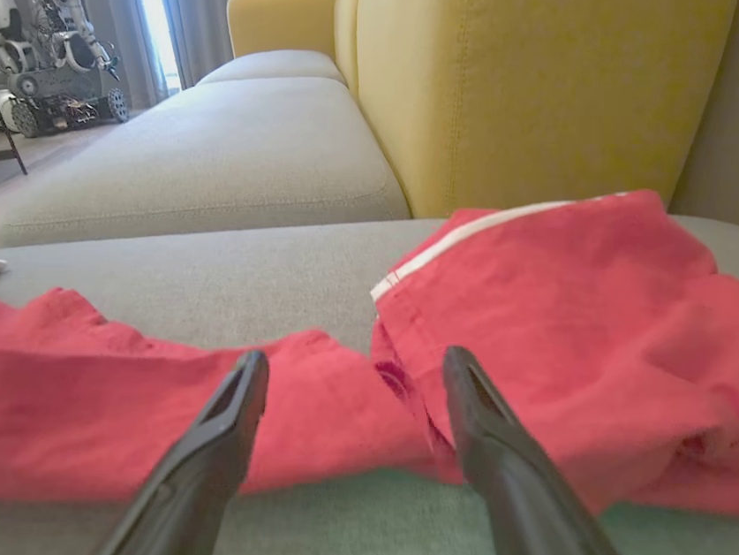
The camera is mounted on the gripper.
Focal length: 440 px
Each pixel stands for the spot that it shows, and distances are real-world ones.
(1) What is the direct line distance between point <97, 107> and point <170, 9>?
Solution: Roughly 91.0 centimetres.
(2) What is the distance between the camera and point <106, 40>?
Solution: Roughly 318.8 centimetres.
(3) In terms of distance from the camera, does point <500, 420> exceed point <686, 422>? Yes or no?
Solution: No.
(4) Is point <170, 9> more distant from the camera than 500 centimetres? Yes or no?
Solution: No.
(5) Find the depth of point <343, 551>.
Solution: Roughly 13.1 centimetres.
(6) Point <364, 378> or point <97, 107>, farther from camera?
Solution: Point <97, 107>.
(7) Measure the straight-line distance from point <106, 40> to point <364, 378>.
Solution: Roughly 397.4 centimetres.
